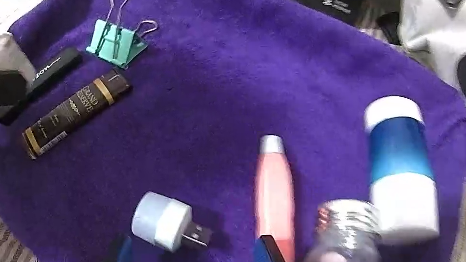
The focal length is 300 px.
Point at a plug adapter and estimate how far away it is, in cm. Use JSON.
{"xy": [166, 221], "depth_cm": 12.6}
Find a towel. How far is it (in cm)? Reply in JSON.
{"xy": [236, 70], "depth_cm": 18.7}
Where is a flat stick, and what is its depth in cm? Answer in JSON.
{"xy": [43, 82], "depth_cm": 18.7}
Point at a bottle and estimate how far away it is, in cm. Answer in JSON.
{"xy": [402, 166], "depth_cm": 11.6}
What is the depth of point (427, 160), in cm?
11.5
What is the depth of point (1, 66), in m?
0.119
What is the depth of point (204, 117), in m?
0.172
